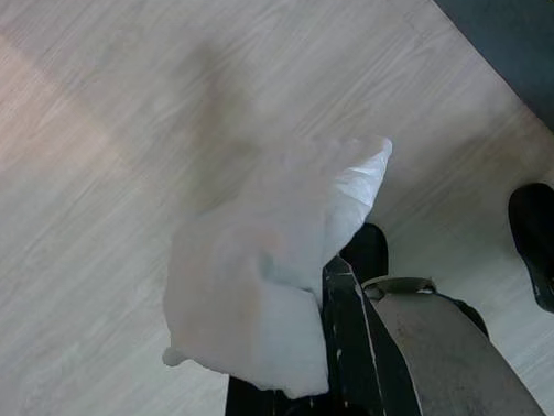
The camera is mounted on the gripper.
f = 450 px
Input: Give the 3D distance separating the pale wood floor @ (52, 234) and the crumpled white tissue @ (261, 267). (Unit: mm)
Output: 687 millimetres.
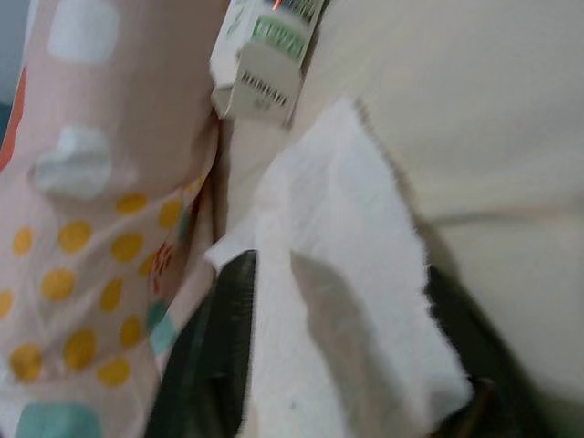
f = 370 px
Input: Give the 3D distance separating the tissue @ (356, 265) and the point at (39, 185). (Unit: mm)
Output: 155 millimetres.
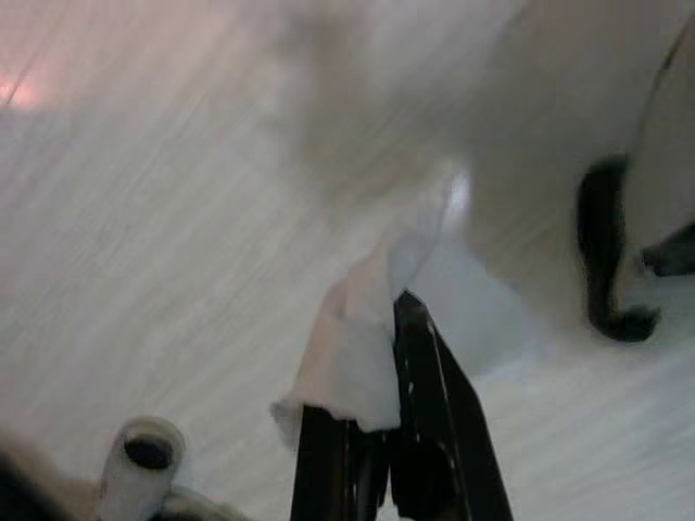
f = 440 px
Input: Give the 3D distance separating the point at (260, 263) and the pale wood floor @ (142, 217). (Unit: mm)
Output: 164 millimetres.
